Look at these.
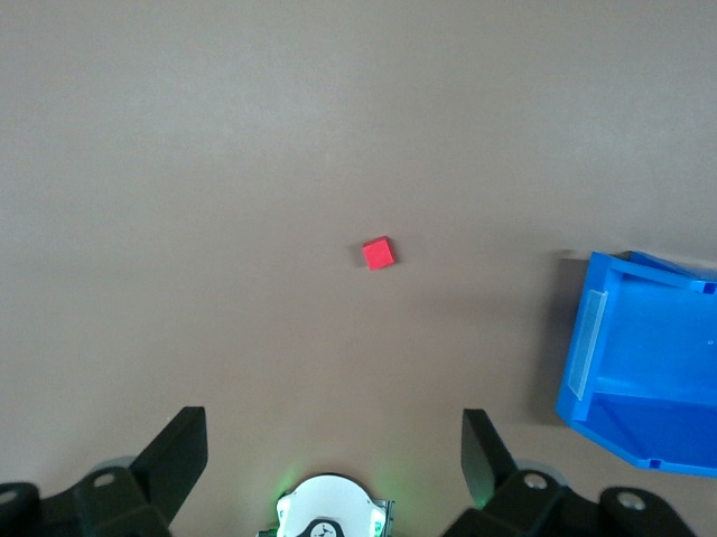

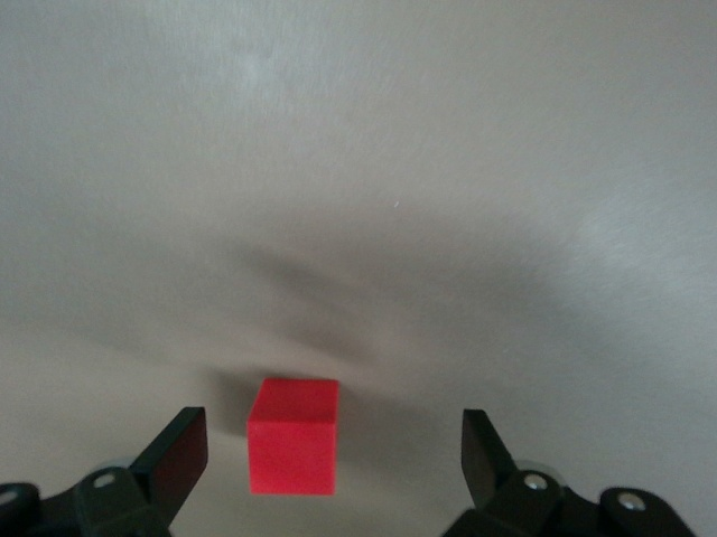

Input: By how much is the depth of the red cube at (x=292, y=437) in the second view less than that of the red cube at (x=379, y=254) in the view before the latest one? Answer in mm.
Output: 435 millimeters
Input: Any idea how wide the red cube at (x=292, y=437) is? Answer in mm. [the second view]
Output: 33 millimeters
